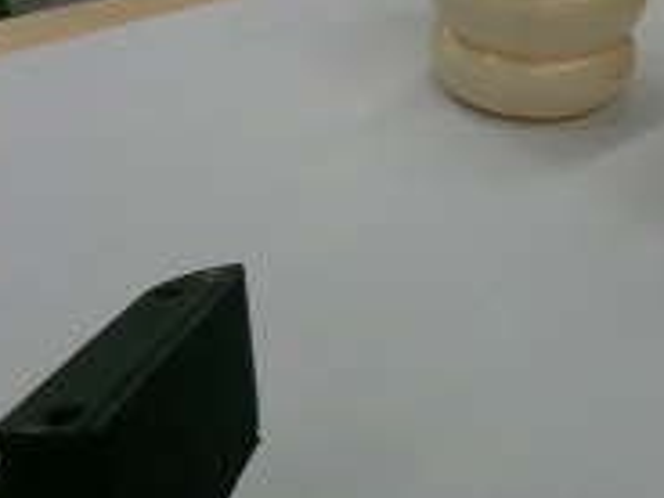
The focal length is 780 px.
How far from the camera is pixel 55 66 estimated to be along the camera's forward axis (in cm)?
55.1

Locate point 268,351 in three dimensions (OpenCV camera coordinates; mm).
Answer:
(-21, 37, 290)

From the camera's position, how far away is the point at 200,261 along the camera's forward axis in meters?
0.344

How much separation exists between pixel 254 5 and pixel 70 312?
33.9cm

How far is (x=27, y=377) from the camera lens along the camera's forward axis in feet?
1.006

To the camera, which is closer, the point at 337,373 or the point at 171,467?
the point at 171,467

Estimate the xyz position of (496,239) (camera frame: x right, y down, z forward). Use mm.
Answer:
(68, -4, 316)

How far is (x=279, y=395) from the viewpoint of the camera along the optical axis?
271mm

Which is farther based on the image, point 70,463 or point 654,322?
point 654,322

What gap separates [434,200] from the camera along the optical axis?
1.139ft

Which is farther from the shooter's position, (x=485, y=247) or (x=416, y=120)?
(x=416, y=120)

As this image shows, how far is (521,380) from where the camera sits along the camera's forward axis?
25.2 cm

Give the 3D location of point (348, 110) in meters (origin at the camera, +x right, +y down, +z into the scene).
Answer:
(0.011, -0.076, 0.434)

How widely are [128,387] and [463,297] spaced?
8.70 inches

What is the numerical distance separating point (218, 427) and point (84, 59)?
0.498 meters

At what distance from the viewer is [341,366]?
276 mm

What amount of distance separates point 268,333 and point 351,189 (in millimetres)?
96

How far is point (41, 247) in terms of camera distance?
0.377 meters

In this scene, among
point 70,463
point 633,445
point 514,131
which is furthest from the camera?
point 514,131

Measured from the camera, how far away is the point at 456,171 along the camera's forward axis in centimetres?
36.2

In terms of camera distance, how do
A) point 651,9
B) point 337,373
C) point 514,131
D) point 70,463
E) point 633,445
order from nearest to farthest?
point 70,463
point 633,445
point 337,373
point 514,131
point 651,9

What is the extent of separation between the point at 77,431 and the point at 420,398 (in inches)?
7.49

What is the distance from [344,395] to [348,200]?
4.71 inches
